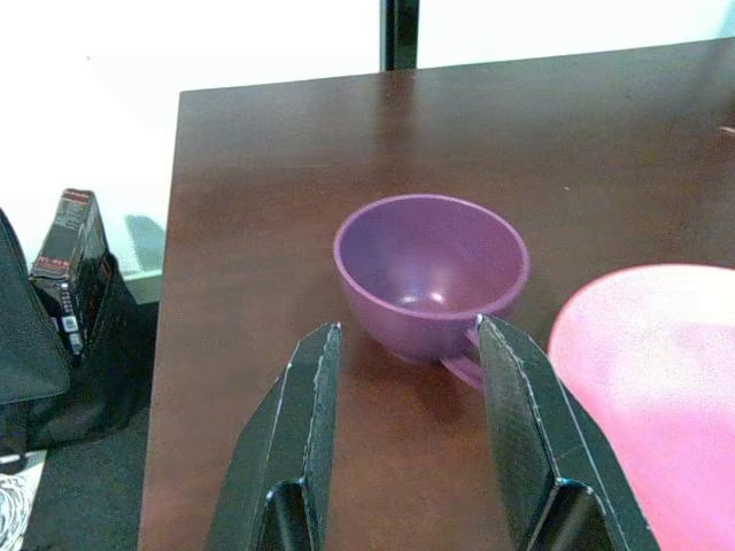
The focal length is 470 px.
Taking 0.6 m as the threshold, is the surface at column 87, row 321 beyond it from the camera? (yes/no)
Yes
If you measured from the camera, would the surface at column 204, row 408 or the surface at column 25, row 506 be closer? Reply in plain English.
Of the surface at column 204, row 408 and the surface at column 25, row 506, nearest the camera position is the surface at column 204, row 408.
What margin of depth does the surface at column 113, row 436 have over the surface at column 532, row 364 (m)? Reply in plain English.
Relative to the surface at column 532, row 364, the surface at column 113, row 436 is further back by 0.841 m.
What depth does the camera see the surface at column 623, row 313 at (m)? Reply in plain English.
The photo places the surface at column 623, row 313 at a depth of 0.271 m.
Depth of the surface at column 573, row 502 from the viewer (m)? Reply in plain English.
The photo places the surface at column 573, row 502 at a depth of 0.067 m.
